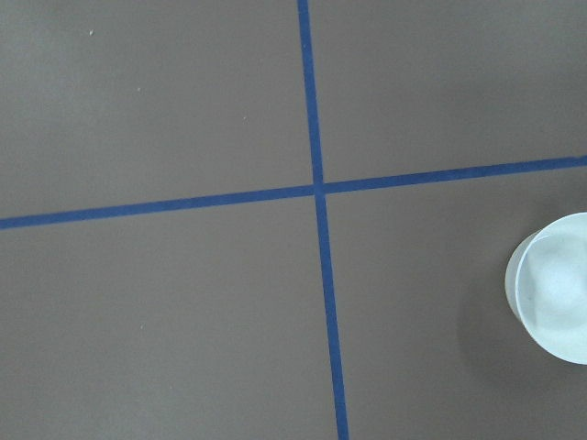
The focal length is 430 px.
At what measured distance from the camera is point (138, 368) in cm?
40.4

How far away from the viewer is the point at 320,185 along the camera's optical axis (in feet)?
1.323

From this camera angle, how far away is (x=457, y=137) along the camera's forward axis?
39.9 centimetres

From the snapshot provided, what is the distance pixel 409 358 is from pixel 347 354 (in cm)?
5.7

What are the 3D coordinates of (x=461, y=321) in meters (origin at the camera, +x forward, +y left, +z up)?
(0.393, -0.154, -0.091)

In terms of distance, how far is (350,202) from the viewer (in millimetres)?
402

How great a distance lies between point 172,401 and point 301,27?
0.375 metres

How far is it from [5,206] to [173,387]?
242 millimetres

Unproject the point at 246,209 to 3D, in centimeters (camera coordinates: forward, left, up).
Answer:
(40.6, 4.5, 1.2)

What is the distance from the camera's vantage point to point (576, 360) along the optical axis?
36.1 centimetres

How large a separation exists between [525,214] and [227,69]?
0.311 metres

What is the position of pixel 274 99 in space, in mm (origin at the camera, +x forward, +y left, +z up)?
(408, 18, 118)

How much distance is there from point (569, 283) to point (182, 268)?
0.356 meters

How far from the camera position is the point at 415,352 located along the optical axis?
15.49 inches

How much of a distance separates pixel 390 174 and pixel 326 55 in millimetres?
129

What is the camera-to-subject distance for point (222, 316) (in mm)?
403

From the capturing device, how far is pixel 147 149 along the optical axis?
0.413 meters

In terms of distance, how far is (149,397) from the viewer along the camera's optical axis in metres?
0.402
